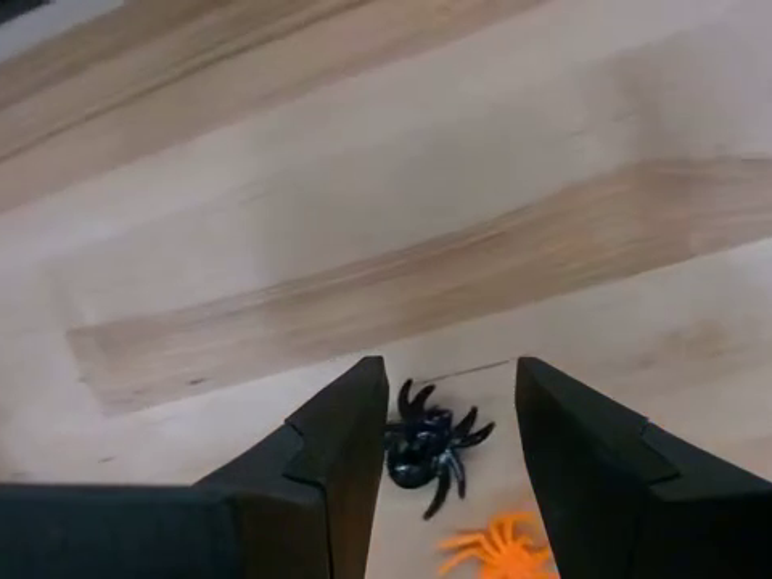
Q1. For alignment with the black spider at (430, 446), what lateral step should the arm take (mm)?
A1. left: 6

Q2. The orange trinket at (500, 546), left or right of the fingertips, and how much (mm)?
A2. right: 12

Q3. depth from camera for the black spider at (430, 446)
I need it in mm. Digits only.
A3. 120

